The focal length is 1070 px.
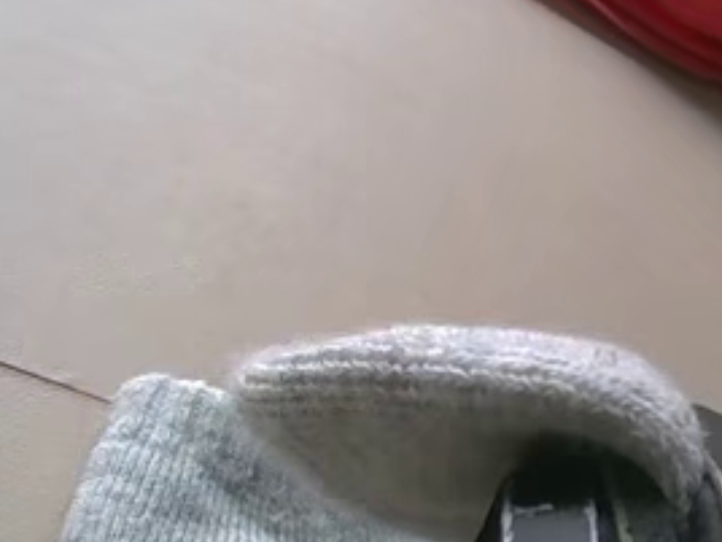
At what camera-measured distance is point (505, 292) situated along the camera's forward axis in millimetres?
194

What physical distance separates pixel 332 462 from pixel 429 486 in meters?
0.011

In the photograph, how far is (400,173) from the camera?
20.2 cm

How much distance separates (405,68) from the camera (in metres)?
0.230

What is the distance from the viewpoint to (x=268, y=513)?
0.112 meters

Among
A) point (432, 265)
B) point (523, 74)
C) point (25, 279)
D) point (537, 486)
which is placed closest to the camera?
point (537, 486)

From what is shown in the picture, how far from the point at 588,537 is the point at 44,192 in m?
0.107

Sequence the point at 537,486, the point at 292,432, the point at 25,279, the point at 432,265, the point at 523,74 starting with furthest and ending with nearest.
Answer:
1. the point at 523,74
2. the point at 432,265
3. the point at 25,279
4. the point at 292,432
5. the point at 537,486

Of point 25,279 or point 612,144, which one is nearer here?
point 25,279

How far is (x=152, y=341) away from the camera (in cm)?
14.4

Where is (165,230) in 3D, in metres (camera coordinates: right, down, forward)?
(-0.027, -0.005, 0.160)

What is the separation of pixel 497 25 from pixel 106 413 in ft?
0.549

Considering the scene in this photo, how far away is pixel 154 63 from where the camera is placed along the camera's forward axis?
0.613ft

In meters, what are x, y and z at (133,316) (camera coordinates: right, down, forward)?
(-0.029, 0.006, 0.146)

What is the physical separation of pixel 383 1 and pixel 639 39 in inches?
3.61

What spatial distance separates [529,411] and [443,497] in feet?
0.057

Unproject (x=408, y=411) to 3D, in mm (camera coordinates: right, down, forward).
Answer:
(4, 11, 84)

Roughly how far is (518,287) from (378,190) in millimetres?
31

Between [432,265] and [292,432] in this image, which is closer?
[292,432]

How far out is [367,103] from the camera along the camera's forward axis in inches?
8.40

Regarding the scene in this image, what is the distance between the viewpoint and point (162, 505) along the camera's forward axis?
0.356ft

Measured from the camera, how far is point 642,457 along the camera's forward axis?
0.072m
